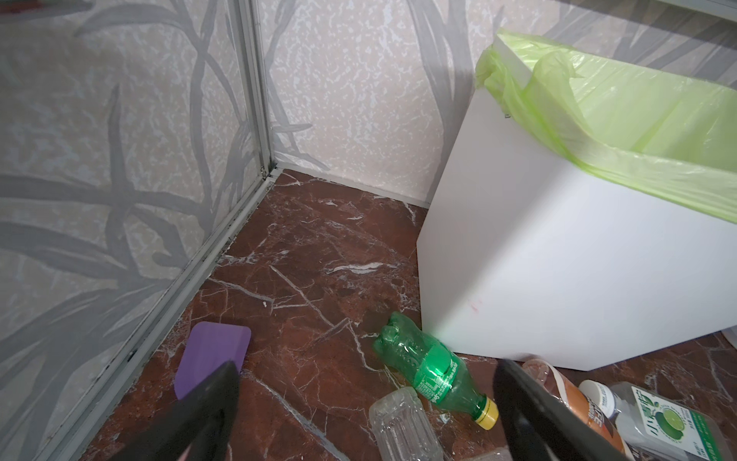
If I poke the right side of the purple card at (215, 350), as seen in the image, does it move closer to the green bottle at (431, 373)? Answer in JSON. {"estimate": "no"}
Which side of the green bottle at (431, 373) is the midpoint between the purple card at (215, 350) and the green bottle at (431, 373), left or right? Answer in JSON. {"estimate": "left"}
